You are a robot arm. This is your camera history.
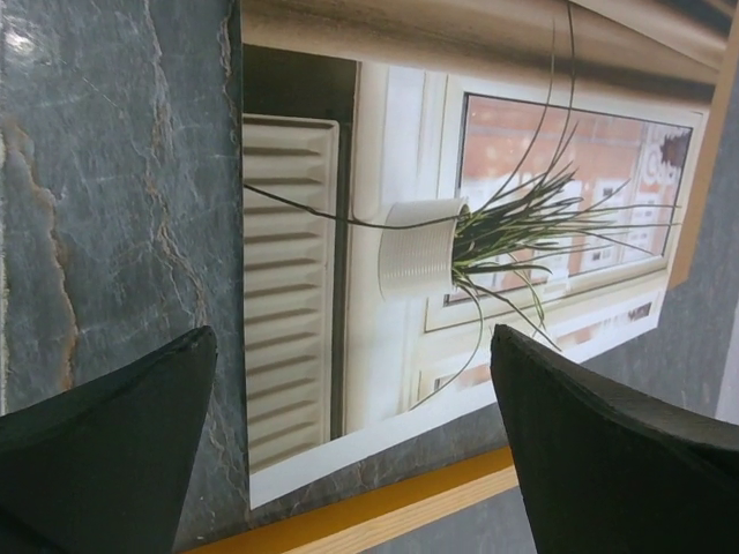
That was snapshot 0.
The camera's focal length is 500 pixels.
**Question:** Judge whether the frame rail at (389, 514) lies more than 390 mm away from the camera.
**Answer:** no

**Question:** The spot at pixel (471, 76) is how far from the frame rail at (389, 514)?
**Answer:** 204 mm

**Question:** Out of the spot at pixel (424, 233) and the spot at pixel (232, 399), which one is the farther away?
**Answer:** the spot at pixel (424, 233)

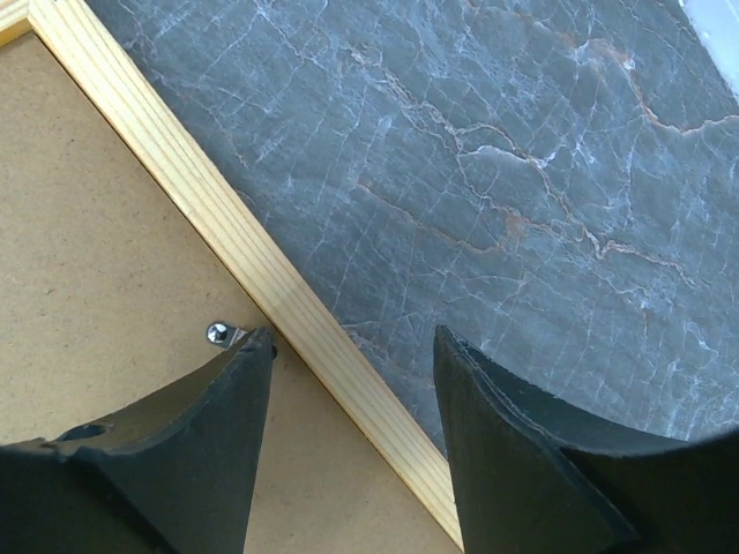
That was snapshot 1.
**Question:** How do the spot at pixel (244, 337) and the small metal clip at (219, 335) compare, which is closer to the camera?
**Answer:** the spot at pixel (244, 337)

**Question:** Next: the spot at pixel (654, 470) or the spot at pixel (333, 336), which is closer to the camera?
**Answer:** the spot at pixel (654, 470)

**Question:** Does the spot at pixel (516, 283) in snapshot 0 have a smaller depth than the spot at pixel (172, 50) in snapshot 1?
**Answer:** no

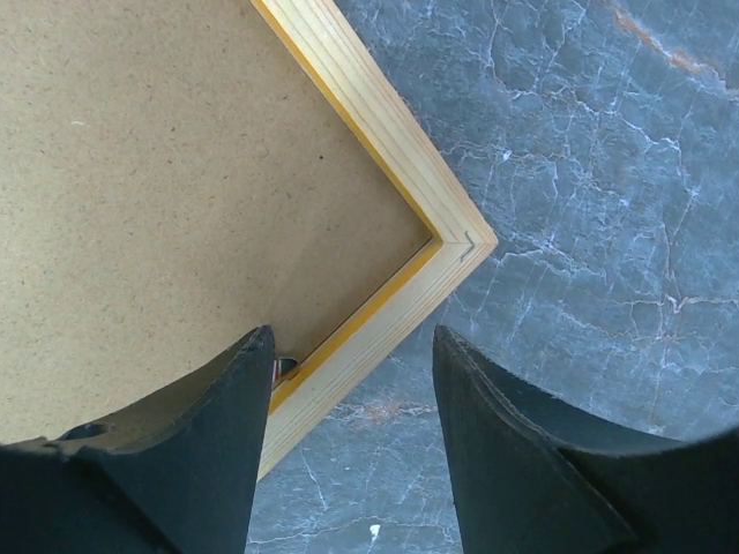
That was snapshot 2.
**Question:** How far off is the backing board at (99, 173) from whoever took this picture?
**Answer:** 131 mm

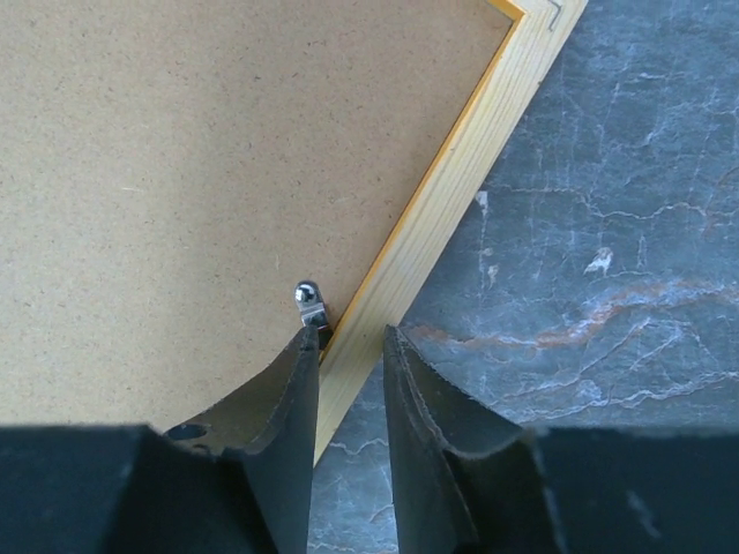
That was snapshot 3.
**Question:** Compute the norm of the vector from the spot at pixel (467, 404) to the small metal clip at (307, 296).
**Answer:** 84 mm

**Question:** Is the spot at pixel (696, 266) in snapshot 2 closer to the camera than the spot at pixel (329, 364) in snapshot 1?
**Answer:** no

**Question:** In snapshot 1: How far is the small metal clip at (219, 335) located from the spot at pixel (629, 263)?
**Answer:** 177 mm

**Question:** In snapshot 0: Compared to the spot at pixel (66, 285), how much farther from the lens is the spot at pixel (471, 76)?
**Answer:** 74 mm

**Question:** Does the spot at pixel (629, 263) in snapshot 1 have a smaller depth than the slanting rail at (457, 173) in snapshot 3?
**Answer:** no

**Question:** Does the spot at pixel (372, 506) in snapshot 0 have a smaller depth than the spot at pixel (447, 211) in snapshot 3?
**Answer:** no

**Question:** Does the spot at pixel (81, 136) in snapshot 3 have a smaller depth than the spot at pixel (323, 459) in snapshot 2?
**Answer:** yes

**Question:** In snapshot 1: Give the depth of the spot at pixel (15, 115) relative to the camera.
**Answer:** 129 mm

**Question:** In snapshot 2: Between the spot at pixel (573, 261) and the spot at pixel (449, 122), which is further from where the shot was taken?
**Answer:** the spot at pixel (573, 261)

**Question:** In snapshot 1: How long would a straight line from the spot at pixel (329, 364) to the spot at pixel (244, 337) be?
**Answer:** 36 mm

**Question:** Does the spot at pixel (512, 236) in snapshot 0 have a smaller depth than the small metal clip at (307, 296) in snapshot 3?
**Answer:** no

